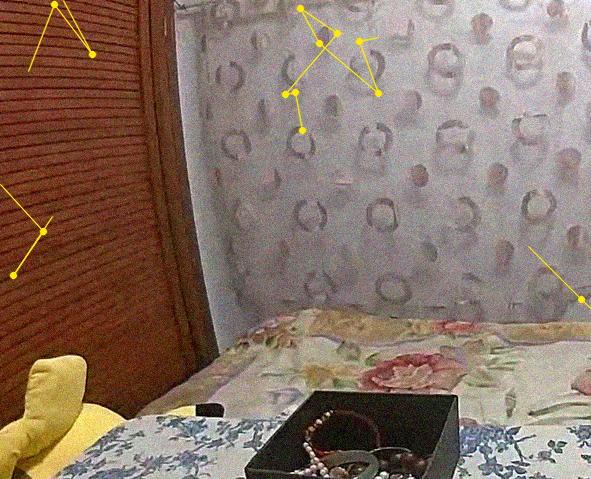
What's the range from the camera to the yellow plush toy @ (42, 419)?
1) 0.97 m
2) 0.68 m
2) 0.68 m
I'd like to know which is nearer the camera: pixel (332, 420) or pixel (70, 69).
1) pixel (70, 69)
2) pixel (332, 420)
2) pixel (332, 420)
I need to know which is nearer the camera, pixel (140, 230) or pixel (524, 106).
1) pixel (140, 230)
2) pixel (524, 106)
1) pixel (140, 230)
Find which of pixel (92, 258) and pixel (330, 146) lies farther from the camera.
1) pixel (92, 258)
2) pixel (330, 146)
2) pixel (330, 146)
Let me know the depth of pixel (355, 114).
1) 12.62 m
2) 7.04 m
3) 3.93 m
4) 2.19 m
4) 2.19 m
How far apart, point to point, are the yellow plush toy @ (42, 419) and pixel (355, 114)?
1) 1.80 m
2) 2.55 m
1) 1.80 m
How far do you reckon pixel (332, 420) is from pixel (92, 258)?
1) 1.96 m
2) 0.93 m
2) 0.93 m
